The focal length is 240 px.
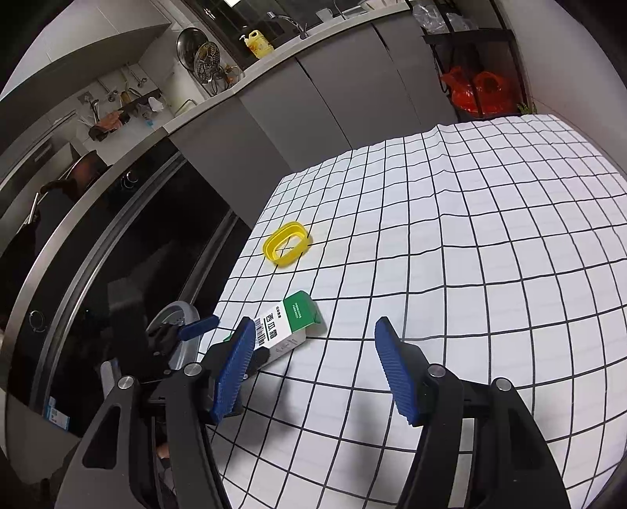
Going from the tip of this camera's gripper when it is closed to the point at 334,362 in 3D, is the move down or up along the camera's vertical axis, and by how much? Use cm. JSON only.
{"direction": "down", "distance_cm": 5.5}

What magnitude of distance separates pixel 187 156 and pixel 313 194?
1.796ft

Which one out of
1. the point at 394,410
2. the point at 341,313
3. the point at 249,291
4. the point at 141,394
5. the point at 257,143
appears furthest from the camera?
the point at 257,143

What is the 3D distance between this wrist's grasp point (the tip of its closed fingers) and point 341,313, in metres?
0.120

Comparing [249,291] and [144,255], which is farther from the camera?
[144,255]

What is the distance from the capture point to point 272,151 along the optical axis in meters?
1.098

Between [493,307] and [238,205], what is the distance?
0.881m

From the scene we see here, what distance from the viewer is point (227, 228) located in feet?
2.666

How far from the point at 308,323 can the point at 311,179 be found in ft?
1.149

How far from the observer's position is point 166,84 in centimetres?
97.9

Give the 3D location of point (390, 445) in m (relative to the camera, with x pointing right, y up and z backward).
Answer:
(0.057, -0.137, -0.138)

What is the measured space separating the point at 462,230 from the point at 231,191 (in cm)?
81.9

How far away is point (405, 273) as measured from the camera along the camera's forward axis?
0.760 feet

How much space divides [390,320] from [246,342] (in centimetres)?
14.9

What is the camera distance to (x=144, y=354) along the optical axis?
5.27 inches

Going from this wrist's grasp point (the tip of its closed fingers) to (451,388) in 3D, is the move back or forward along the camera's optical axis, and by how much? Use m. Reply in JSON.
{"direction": "back", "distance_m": 0.067}

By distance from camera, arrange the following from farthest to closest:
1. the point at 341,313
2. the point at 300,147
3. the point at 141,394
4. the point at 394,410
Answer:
the point at 300,147 > the point at 341,313 > the point at 394,410 > the point at 141,394

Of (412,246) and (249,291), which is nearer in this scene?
(412,246)

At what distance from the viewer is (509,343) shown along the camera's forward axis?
0.134 meters

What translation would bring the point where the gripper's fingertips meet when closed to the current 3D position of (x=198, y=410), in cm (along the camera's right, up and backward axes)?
(-3.7, -0.9, 7.1)

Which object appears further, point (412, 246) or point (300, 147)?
point (300, 147)

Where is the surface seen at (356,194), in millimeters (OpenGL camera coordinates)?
(67, 114, -369)

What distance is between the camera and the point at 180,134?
2.132 feet

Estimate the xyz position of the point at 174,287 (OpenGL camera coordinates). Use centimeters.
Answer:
(-40.2, -6.5, -60.3)

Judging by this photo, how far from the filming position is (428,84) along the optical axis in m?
0.692

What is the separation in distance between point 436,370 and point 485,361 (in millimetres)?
116

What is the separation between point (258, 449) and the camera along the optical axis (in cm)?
18.4
